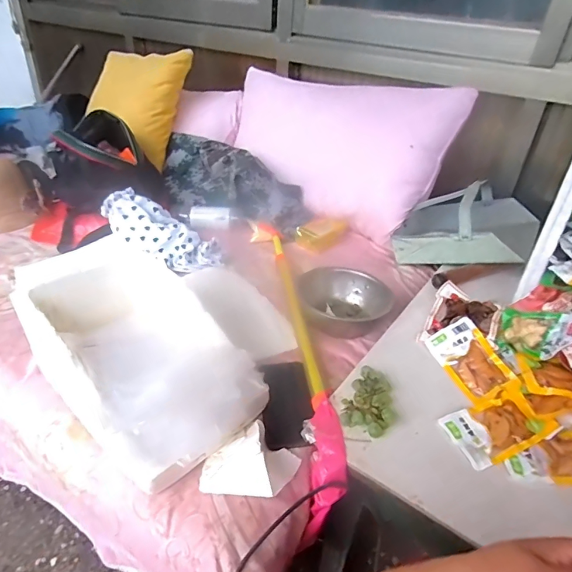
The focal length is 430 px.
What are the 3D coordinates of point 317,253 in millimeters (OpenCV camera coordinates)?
(79, -81, 1068)

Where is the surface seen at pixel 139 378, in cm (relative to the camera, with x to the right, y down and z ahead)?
(-18.6, 11.8, 54.4)

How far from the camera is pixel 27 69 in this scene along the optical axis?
1.979 m

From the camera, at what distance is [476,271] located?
0.885 m

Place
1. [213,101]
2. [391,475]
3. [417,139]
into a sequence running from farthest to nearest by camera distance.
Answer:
[213,101], [417,139], [391,475]

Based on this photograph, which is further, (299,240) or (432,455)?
(299,240)

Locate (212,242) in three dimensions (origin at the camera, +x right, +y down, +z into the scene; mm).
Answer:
(-170, -101, 991)

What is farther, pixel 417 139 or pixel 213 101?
pixel 213 101

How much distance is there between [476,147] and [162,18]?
4.001 feet

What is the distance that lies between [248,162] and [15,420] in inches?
29.39

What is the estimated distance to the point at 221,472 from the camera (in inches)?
21.31

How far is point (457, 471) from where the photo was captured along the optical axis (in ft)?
1.762

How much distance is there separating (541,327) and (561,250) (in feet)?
0.585

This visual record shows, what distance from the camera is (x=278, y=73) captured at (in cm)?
129.6

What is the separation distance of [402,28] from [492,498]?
1103 mm

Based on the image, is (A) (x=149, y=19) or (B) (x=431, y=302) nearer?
(B) (x=431, y=302)

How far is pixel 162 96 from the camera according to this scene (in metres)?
1.179

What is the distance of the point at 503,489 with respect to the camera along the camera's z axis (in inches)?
20.40

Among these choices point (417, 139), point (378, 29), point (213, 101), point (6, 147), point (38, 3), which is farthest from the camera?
point (38, 3)

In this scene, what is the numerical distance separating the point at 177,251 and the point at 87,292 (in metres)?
0.312

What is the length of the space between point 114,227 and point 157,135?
13.46 inches

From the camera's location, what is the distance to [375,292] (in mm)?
864

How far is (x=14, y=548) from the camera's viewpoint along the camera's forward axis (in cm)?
85.5
